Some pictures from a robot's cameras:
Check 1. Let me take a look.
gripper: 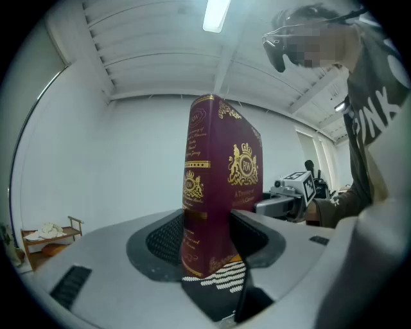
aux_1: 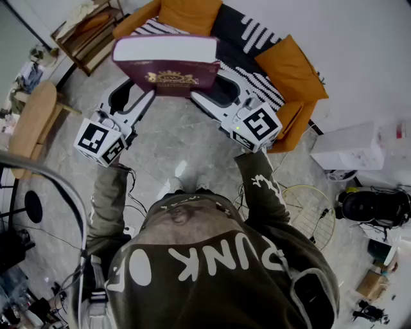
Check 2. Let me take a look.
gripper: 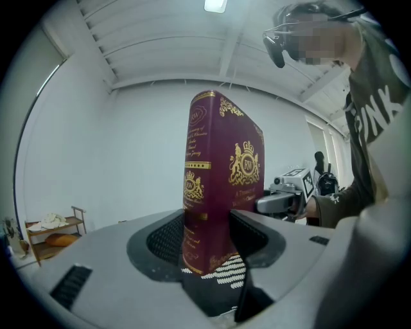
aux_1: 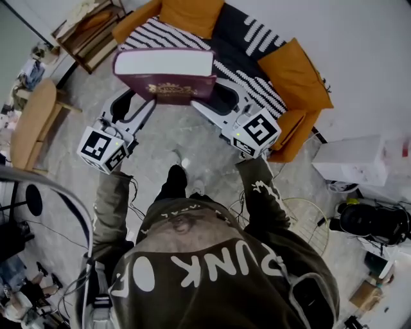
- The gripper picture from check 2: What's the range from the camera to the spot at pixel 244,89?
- 1.59 m
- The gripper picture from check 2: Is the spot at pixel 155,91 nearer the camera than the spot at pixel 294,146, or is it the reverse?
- The spot at pixel 155,91
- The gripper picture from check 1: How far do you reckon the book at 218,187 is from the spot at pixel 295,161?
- 2.76 m
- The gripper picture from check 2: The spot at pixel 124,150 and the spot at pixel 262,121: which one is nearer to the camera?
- The spot at pixel 124,150
